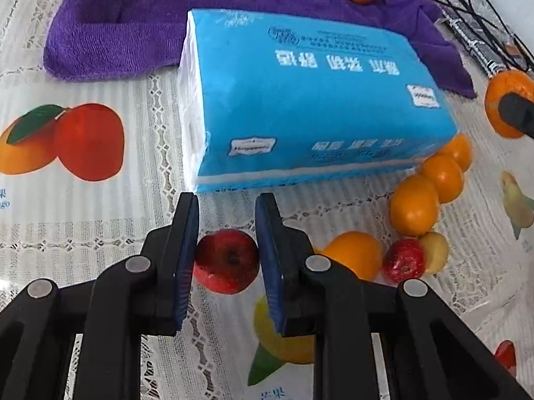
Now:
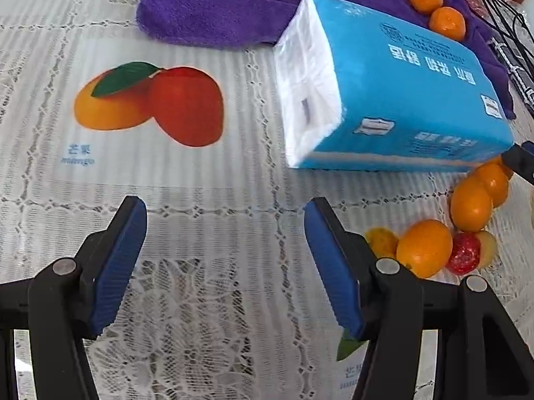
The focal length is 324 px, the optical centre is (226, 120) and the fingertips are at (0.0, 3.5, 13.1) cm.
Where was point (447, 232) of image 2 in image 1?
[377, 242]
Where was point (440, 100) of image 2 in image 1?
[344, 102]
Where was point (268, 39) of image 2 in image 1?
[169, 62]
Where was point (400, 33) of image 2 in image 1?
[294, 35]
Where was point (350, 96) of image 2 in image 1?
[214, 118]
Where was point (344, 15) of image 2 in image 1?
[223, 28]
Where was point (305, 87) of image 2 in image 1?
[189, 111]
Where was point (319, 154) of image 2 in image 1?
[208, 179]
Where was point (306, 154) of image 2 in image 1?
[195, 180]
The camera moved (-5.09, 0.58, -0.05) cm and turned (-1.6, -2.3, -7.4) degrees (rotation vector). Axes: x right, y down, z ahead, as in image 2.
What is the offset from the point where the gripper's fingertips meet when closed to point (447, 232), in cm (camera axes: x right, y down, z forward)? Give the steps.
Same point in image 1: (377, 242)
Lens distortion: too large to triangulate
Estimated depth ≈ 14.1 cm
Right of the camera ≈ 12.2 cm
Down from the camera ≈ 6.2 cm
From the fingertips = (right, down, depth) - fingertips = (12.2, 6.2, 14.1) - (0.0, 3.5, 13.1) = (12.2, 2.7, 1.0) cm
If I closed now, would that point be between the fingertips? no
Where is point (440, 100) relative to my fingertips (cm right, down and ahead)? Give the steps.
Same point in image 1: (344, 102)
Lens distortion: too large to triangulate
Estimated depth ≈ 14.4 cm
Right of the camera ≈ 11.3 cm
Down from the camera ≈ -1.1 cm
From the fingertips = (right, down, depth) - fingertips = (11.3, -1.1, 14.4) - (0.0, 3.5, 13.1) = (11.3, -4.6, 1.3) cm
If I closed now, would that point be between the fingertips? no
